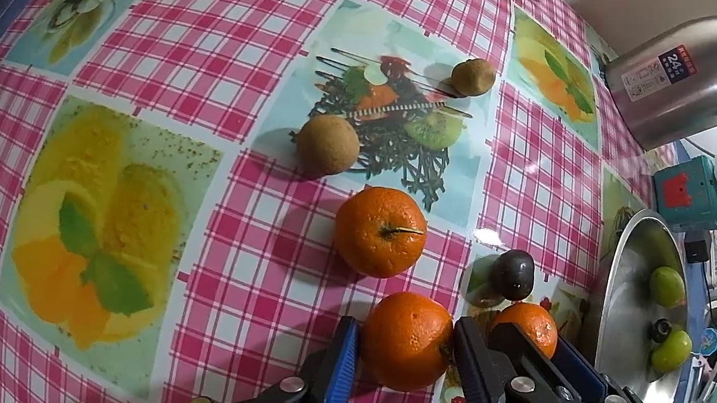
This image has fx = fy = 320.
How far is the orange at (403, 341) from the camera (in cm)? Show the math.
Real size: about 3.1 cm
Edge pixels: (361, 334), (444, 348)
Size in the image = sqrt((444 - 361)^2 + (348 - 334)^2) = 84 px
Depth = focal length * real size / size in the image = 320 * 3.1 / 84 = 11.8 cm
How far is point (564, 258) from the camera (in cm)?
19.6
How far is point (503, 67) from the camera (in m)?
0.198
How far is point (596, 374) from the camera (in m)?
0.130
